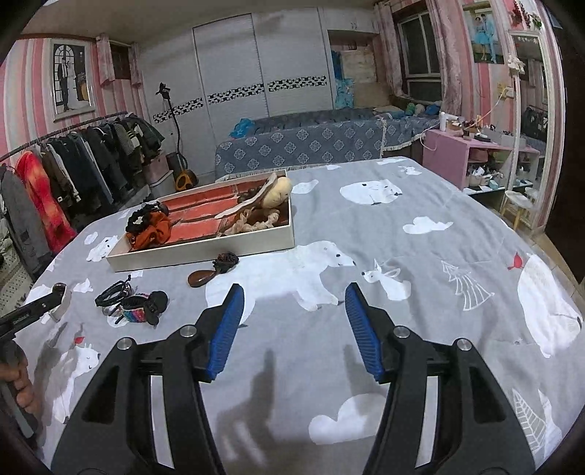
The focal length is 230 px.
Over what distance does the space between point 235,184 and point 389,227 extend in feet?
1.118

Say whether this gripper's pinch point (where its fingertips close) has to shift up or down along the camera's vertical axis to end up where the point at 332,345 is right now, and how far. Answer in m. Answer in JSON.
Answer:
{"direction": "down", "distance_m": 0.056}

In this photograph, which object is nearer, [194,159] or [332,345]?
[332,345]

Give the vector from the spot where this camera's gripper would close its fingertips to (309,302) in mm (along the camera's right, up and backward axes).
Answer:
(16, -32, -83)

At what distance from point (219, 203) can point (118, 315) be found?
30.7 centimetres

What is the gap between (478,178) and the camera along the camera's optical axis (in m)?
1.305

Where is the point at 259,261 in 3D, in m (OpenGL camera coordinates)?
(-0.042, -0.037, -0.281)

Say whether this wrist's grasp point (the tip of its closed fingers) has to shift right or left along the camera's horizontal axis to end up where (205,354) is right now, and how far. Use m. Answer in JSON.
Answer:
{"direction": "left", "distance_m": 0.031}

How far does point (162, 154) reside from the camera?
2.679 m

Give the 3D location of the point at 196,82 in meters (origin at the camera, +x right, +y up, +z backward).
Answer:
(-1.447, 2.285, -2.655)

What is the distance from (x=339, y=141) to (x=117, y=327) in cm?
161.8

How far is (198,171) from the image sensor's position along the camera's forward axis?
11.208 feet

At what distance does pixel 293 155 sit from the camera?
1531 millimetres

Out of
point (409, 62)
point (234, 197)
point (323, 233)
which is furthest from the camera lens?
point (409, 62)

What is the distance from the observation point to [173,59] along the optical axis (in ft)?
7.686

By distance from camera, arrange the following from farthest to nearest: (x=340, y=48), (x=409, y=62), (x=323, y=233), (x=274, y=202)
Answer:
1. (x=340, y=48)
2. (x=409, y=62)
3. (x=274, y=202)
4. (x=323, y=233)

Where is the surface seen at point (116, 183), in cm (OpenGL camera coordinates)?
(-152.8, 42.4, -150.0)

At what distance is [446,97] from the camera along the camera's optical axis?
1610mm

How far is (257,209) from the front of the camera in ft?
1.130

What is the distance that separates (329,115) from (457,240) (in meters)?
3.152

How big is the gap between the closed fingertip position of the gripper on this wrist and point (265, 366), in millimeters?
82

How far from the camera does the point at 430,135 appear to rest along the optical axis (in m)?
1.422

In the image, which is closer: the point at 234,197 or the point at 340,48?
the point at 234,197

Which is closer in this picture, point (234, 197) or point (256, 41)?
point (234, 197)

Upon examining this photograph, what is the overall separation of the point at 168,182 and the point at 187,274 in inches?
120.31

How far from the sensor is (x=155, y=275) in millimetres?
288

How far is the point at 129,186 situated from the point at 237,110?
198.6cm
